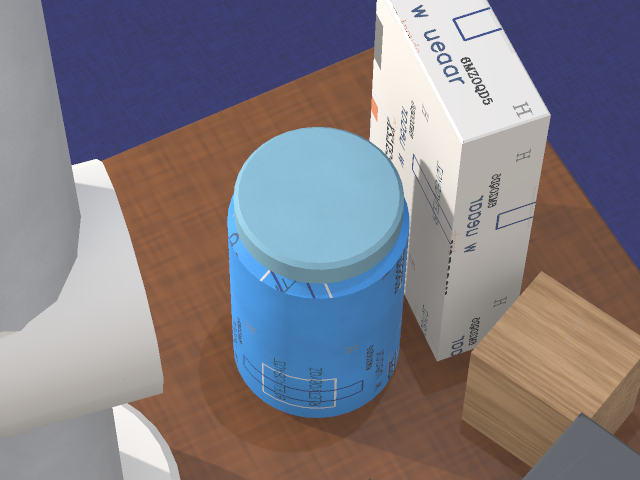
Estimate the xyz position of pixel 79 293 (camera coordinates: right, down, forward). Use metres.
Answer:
(-0.084, 0.019, 0.753)

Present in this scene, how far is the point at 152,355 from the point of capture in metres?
0.77

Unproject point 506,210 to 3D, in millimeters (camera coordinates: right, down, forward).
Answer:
(79, -12, 912)

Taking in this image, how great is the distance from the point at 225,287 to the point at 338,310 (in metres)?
0.13

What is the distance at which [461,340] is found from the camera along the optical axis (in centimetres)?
99.7

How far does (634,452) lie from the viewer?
0.89 metres

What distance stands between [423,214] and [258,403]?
0.12 m

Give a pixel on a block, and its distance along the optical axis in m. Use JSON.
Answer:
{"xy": [550, 371], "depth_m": 0.932}

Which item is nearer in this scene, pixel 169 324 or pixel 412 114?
pixel 412 114

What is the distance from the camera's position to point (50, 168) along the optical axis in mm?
712

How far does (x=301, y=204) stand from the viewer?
0.89m

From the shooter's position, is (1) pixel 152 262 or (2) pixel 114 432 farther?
(1) pixel 152 262

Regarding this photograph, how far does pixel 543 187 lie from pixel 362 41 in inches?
44.67

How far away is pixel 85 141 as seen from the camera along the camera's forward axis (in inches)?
83.03

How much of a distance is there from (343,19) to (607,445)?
133.8cm

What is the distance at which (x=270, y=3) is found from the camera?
2202mm

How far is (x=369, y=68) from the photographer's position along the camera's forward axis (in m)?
1.09

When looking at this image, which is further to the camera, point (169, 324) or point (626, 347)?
point (169, 324)
